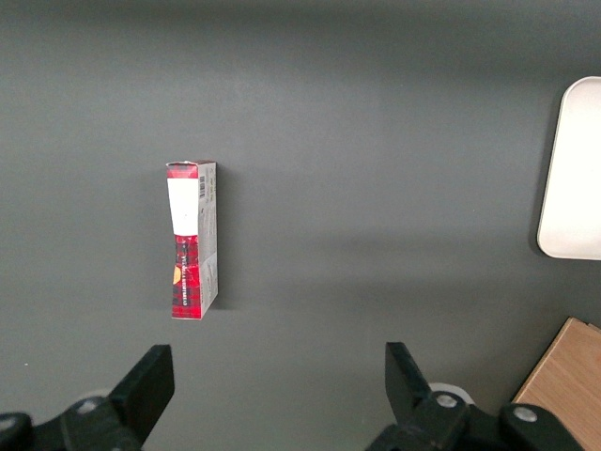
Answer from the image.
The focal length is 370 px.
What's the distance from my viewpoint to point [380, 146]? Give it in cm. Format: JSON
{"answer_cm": 52.6}

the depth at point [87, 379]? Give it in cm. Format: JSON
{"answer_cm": 60.6}

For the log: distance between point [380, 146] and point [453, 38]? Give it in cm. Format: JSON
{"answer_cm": 17.1}

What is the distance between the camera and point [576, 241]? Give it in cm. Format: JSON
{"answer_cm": 55.2}

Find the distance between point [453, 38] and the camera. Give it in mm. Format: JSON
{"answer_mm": 496}

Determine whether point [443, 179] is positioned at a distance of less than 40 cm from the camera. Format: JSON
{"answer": false}

